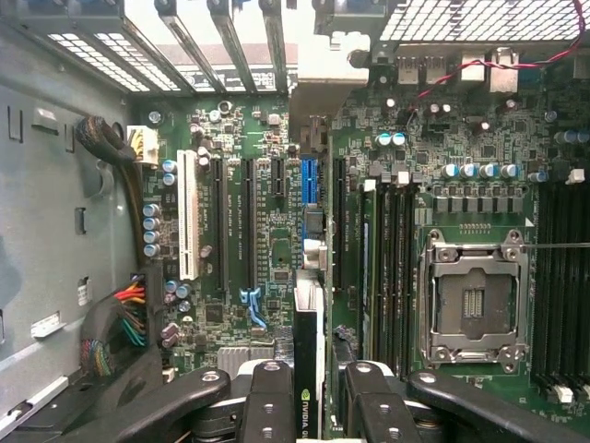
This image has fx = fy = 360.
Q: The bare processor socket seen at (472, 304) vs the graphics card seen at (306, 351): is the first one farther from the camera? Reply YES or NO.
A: YES
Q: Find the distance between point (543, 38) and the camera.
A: Maybe 20 cm.
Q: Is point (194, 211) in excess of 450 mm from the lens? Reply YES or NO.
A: NO
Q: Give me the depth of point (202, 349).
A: Its depth is about 26 cm.
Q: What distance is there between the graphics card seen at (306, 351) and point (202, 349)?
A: My estimate is 16 cm.
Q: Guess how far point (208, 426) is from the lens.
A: The camera is 9 cm from point (208, 426).
